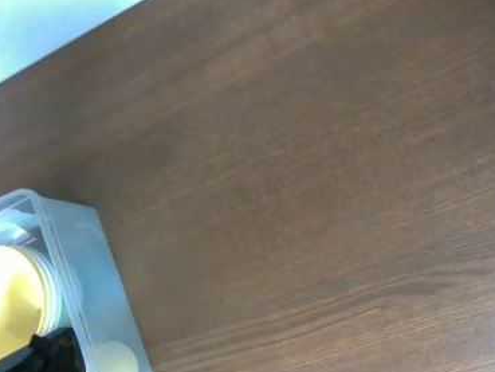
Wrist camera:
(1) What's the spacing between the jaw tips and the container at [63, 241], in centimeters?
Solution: 39.5 cm
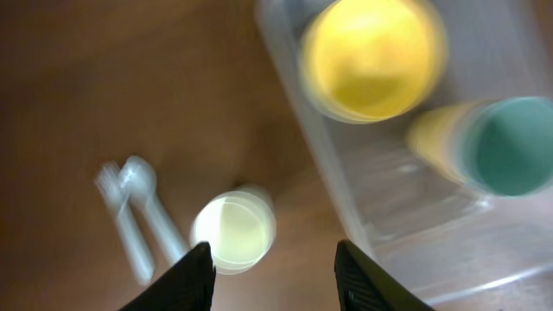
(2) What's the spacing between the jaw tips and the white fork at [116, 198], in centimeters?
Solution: 35.4 cm
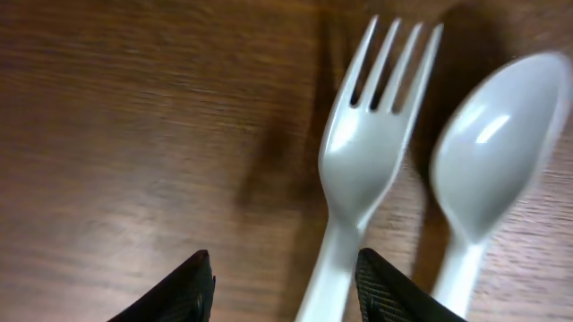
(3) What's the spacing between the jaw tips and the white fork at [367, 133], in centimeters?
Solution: 5.0 cm
